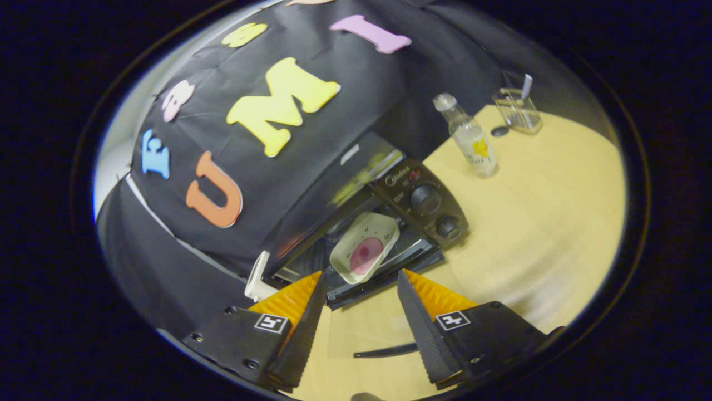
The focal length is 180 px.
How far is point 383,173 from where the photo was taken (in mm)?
168

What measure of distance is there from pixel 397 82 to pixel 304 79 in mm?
297

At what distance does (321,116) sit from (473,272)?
0.578 meters

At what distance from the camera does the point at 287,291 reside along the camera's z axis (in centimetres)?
10.6

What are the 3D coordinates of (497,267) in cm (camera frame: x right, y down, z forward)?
(19.8, 9.7, 17.4)

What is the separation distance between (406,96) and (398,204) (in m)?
0.481

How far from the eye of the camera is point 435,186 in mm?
180

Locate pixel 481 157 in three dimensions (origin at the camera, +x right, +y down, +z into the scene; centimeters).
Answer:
(22.8, -9.7, 25.0)

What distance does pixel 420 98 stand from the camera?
0.445 meters

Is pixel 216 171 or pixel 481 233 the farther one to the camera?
pixel 216 171

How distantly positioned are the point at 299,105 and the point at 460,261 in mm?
616

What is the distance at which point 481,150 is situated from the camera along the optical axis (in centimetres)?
23.9

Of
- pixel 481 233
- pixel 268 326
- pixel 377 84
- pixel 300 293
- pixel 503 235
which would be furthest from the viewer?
pixel 377 84

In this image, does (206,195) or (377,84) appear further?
(206,195)

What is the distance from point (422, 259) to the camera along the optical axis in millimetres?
255

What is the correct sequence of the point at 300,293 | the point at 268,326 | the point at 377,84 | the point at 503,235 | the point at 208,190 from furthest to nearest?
the point at 208,190 > the point at 377,84 > the point at 503,235 > the point at 300,293 > the point at 268,326

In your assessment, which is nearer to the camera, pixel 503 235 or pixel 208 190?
pixel 503 235

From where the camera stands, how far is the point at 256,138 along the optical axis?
19.47 inches

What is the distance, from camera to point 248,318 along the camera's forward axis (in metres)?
0.060

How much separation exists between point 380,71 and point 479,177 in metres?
0.459

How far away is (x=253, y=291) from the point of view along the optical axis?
434 millimetres

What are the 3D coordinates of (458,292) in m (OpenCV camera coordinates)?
(0.151, 0.144, 0.198)

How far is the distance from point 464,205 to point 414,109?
15.22 inches
